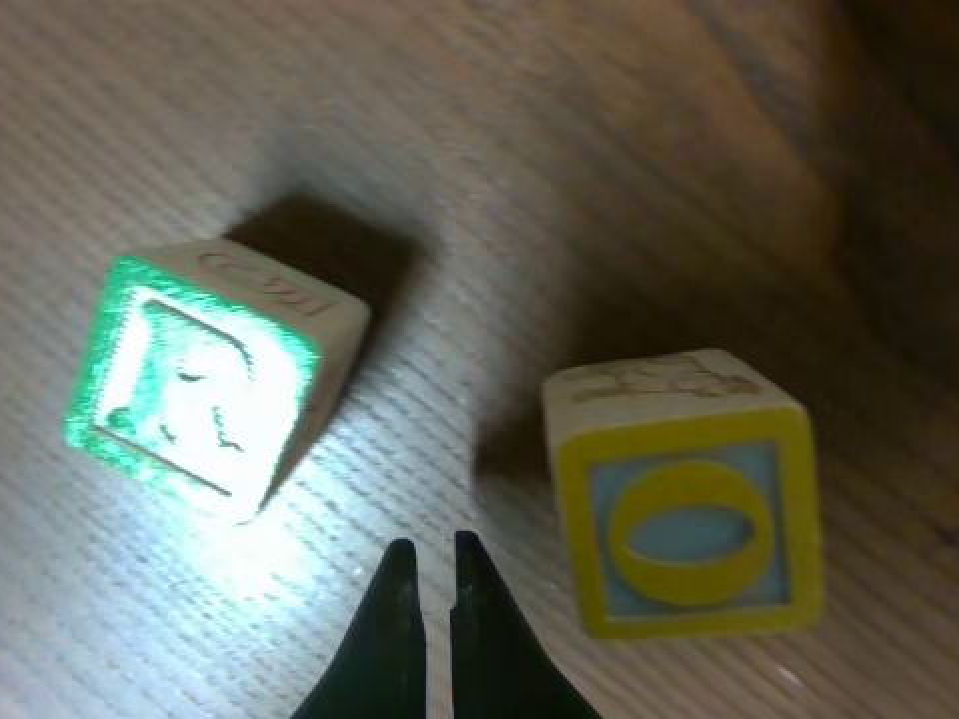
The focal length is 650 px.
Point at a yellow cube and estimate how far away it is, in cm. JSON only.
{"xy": [678, 436], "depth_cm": 7.8}
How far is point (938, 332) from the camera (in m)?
0.098
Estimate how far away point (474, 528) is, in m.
0.117
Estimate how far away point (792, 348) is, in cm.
10.1
